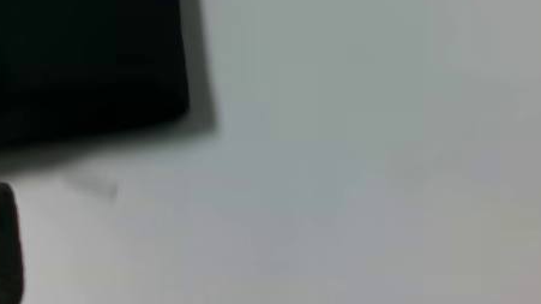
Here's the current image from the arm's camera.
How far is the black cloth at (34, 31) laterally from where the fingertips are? 0.129 m left.
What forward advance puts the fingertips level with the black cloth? 0.292 m.
